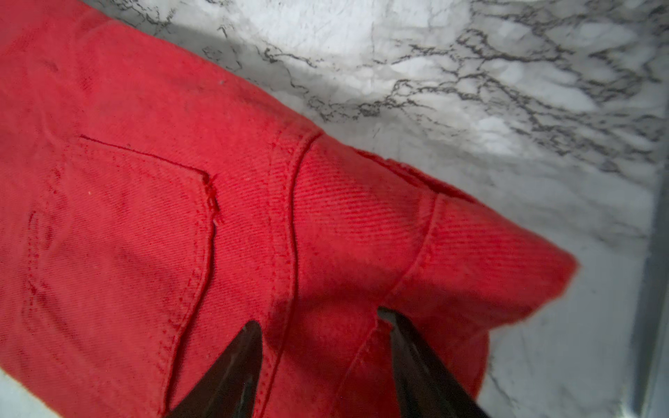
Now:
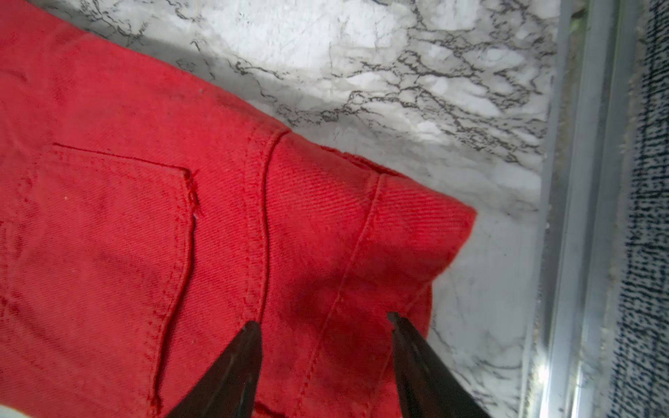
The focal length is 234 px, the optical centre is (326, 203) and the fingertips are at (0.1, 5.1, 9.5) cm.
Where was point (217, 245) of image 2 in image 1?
[239, 255]
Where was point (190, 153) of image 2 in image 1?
[208, 155]
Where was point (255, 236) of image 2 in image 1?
[281, 252]
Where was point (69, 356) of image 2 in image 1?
[87, 354]
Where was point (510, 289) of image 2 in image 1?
[599, 337]
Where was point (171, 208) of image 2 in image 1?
[190, 211]
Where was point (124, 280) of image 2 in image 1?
[142, 283]
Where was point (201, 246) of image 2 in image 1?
[221, 254]
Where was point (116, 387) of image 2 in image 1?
[129, 393]
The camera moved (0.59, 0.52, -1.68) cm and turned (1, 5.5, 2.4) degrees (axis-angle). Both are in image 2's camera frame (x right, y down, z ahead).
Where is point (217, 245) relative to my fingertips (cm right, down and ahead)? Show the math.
Same point in image 1: (239, 255)
Lens distortion: small
With the camera's turn undone = (239, 255) rotated by (-1, -5.5, -2.4) degrees = (214, 266)
Disparity in y = 266 - 245 = 21 px
Pixels from centre = 266 - 203 = 63 px
Depth = (focal length × move down - pixels from centre × move ahead) / disparity = (234 × 0.52 - 63 × (-1.68)) / 21 = (121.68 - (-105.84)) / 21 = 227.52 / 21 = 10.8 cm
Right of the camera ≈ -5.0 cm
Down from the camera ≈ 1.8 cm
Offset = (right, down, depth) - fingertips = (-5.0, 1.8, 10.8) - (0.1, 5.1, 9.5) = (-5.1, -3.3, 1.3) cm
If I closed now, would that point be between the fingertips? no
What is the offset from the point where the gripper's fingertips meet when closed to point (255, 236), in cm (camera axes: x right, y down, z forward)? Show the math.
Same point in image 1: (281, 252)
Lens distortion: small
With the camera's turn undone = (281, 252) rotated by (-1, -5.5, -2.4) degrees = (259, 260)
Disparity in y = 260 - 236 = 24 px
Pixels from centre = 260 - 203 = 57 px
Depth = (focal length × move down - pixels from centre × move ahead) / disparity = (234 × 0.52 - 57 × (-1.68)) / 24 = (121.68 - (-95.76)) / 24 = 217.44 / 24 = 9.1 cm
Right of the camera = (x - centre x) × depth / focal length = (255 - 326) × 9.1 / 234 = -2.8 cm
Down from the camera = (y - centre y) × depth / focal length = (236 - 203) × 9.1 / 234 = 1.3 cm
Offset = (right, down, depth) - fingertips = (-2.8, 1.3, 9.1) - (0.1, 5.1, 9.5) = (-2.9, -3.8, -0.4) cm
If I closed now, would that point be between the fingertips? no
